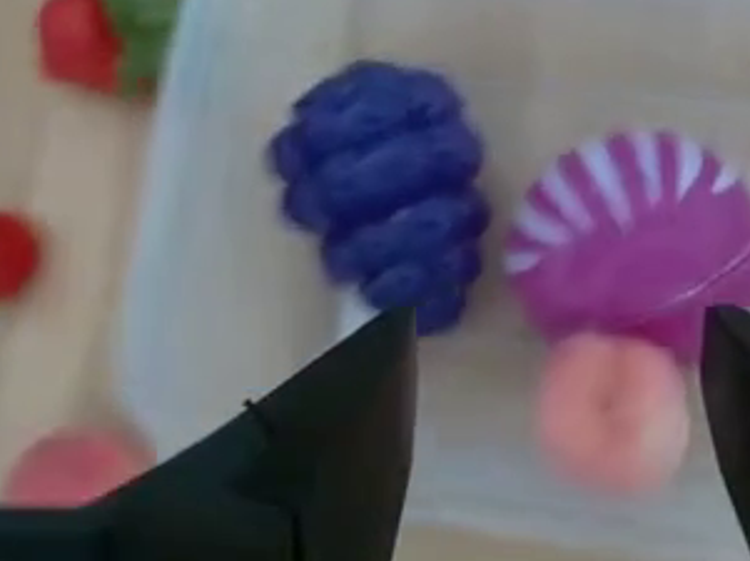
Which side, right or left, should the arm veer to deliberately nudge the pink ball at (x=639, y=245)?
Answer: Right
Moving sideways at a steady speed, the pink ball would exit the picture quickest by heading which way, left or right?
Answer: Right
